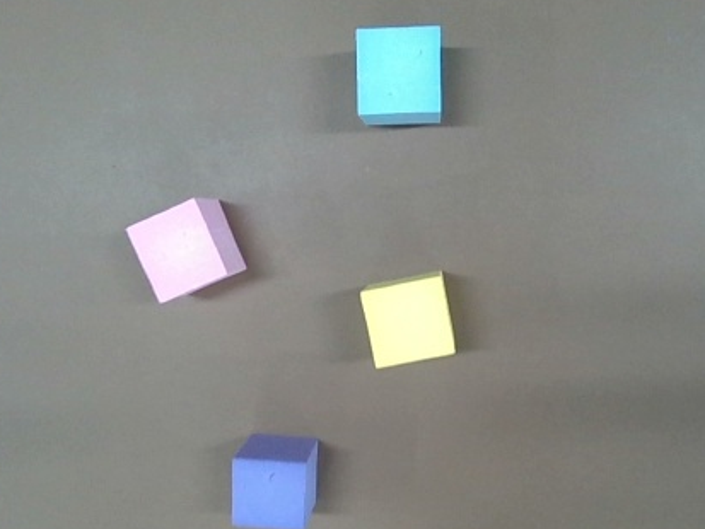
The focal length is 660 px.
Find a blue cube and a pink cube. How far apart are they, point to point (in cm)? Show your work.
Blue cube: pixel (396, 57), depth ≈ 47.2 cm
Pink cube: pixel (185, 244), depth ≈ 50.5 cm
Difference across the image ≈ 20.7 cm
Depth difference = 50.5 − 47.2 = 3.3 cm
Distance = √(difference across the image² + depth difference²) = √(20.7² + 3.3²) = 21.0 cm
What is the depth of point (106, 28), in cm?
53.7
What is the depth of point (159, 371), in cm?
58.5
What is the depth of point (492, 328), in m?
0.560
